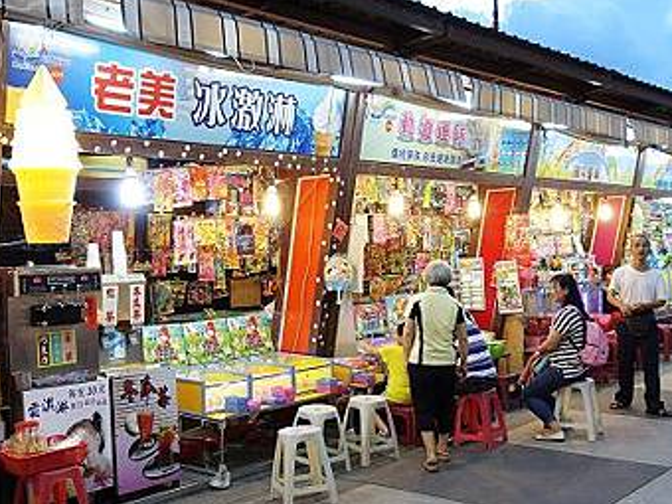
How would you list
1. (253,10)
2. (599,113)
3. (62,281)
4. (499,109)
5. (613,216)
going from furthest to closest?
(613,216)
(599,113)
(499,109)
(253,10)
(62,281)

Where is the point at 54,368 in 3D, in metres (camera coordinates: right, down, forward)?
(-2.25, 0.93, 6.38)

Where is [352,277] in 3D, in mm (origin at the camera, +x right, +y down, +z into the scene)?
(195, 301, 9325)

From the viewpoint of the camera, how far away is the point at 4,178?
250 inches

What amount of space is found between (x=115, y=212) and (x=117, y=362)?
6.37 feet

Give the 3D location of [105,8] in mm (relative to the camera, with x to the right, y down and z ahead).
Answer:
(-1773, -1869, 6254)

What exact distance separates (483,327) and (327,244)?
3548mm

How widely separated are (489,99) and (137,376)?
18.3ft

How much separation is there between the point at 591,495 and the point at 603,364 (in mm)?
5457

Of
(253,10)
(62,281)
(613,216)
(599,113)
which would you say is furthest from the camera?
(613,216)

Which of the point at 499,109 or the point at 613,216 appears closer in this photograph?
the point at 499,109

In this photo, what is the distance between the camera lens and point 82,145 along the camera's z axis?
6.62 metres

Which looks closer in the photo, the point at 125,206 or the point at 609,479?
the point at 609,479

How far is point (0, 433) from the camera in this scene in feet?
19.9

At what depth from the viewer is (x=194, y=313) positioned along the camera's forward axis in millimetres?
9206

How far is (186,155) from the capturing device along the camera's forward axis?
7535 mm

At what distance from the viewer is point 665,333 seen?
1426cm

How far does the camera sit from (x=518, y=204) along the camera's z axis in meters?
12.2

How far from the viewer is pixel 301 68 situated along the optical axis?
7.65 meters

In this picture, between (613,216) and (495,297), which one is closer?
(495,297)

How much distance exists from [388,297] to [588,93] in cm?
567

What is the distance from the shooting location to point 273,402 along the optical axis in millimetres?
7762

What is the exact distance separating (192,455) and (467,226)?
5.97 meters
